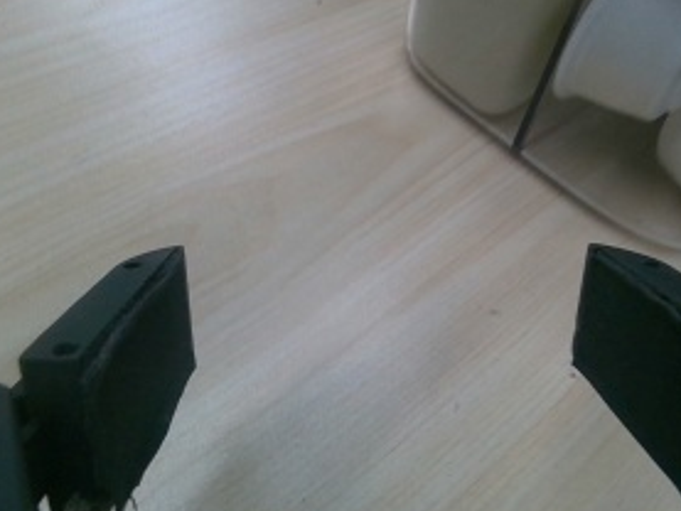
Prompt: For this image, determine the depth of the organizer at 497,42. In mm, please. Leave out the unit.
Response: 177

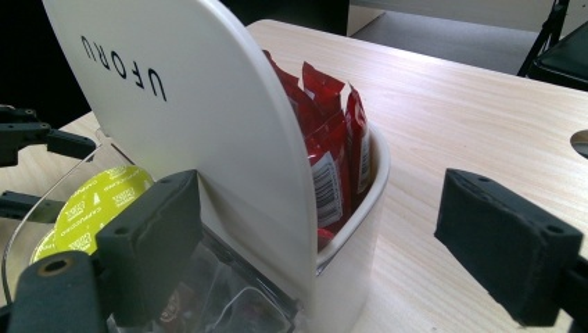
Prompt: For this image, determine the depth of the red packets at 330,149. In mm, please. Leave out the unit.
Response: 107

